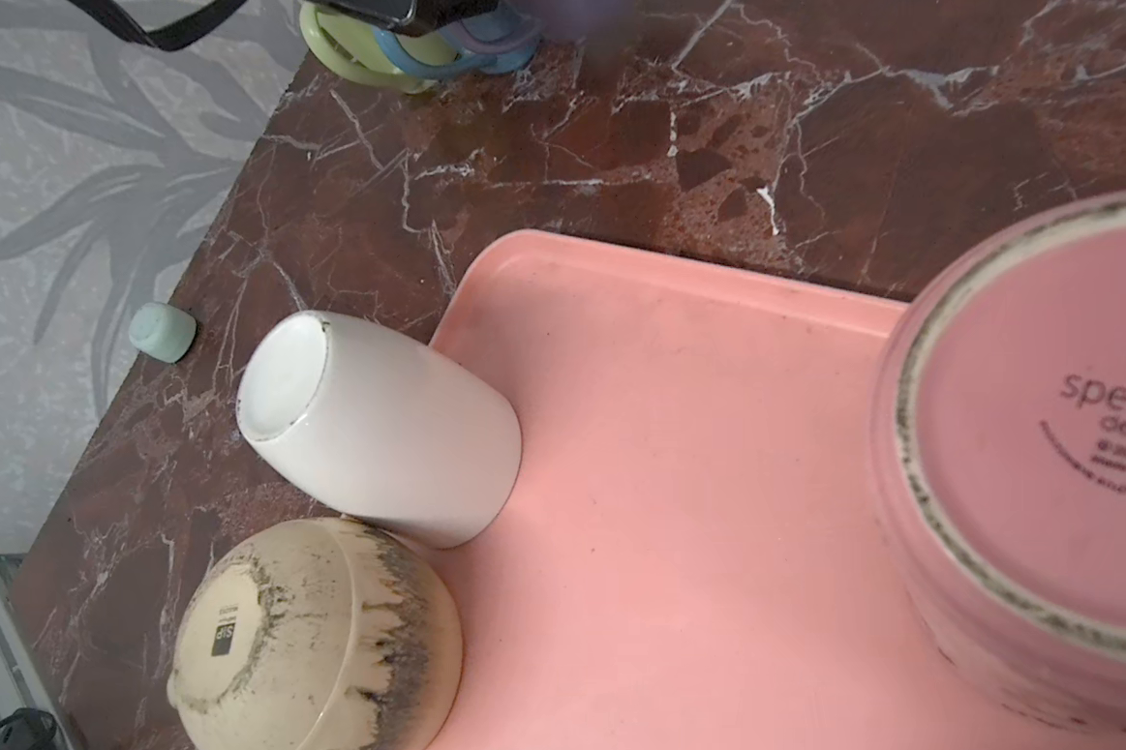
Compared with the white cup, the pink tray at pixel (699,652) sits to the right in the photo.
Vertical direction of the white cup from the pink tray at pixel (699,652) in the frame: up
